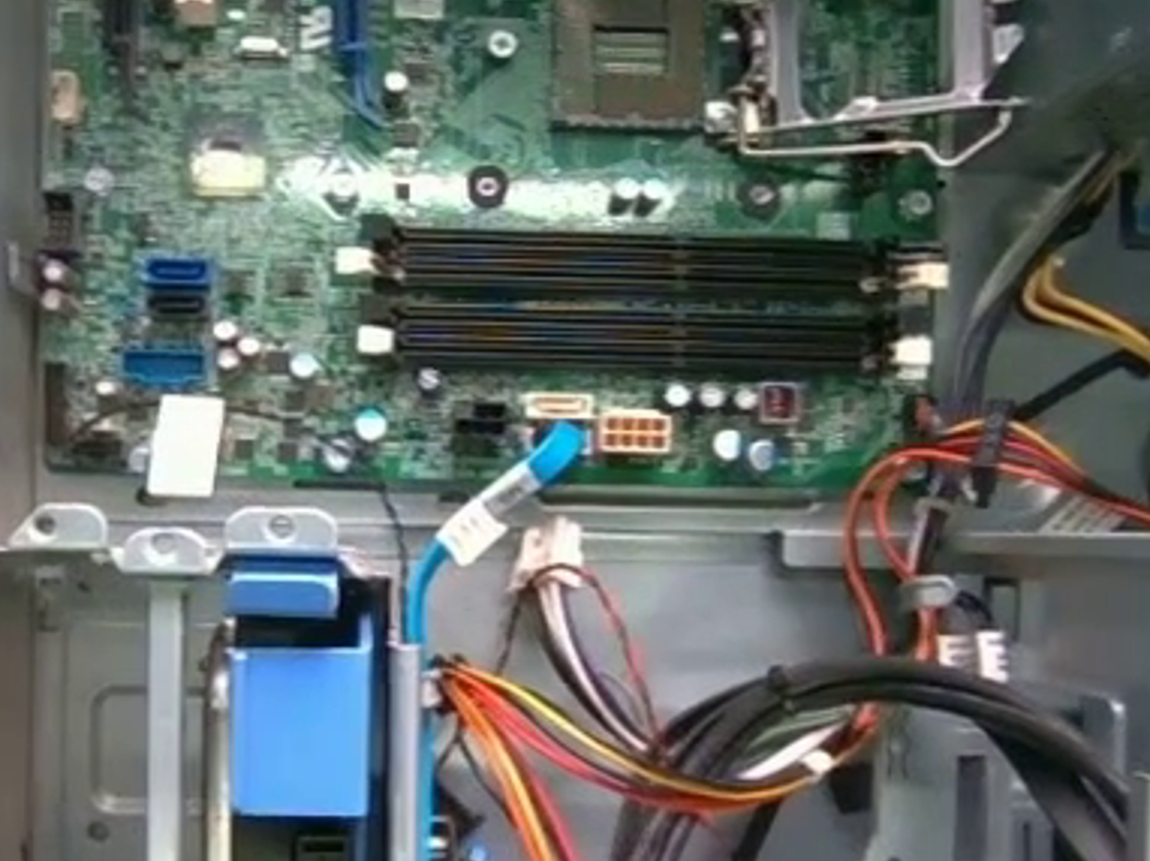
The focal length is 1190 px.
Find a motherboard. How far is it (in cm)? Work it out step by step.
Position in the image: (447, 161)
Endpoints: (49, 156), (934, 156)
Size in pixels = 934 − 49 = 885 px
Physical size ≈ 24.2 cm
Distance = focal length × physical size ÷ size in pixels = 1190 × 24.2 ÷ 885 = 32.5 cm
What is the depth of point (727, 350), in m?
0.321
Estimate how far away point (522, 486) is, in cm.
27.7
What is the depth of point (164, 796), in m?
0.188
